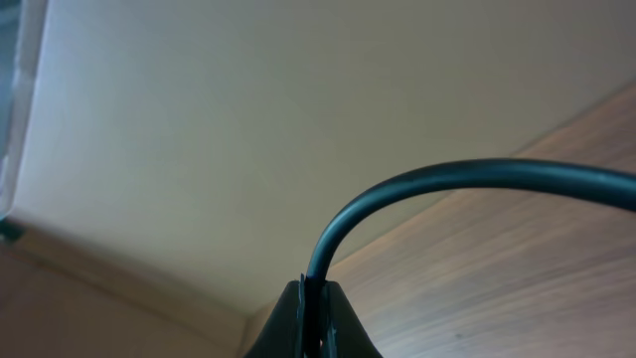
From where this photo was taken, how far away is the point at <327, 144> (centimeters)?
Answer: Depth: 60.5 centimeters.
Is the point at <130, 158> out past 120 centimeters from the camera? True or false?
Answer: False
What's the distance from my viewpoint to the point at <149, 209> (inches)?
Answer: Maybe 31.7 inches.
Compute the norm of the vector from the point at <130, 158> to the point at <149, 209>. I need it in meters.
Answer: 0.164 meters or so.
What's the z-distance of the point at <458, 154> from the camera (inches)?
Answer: I'd estimate 22.8 inches.
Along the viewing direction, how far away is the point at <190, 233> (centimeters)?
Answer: It's 84.6 centimeters away.
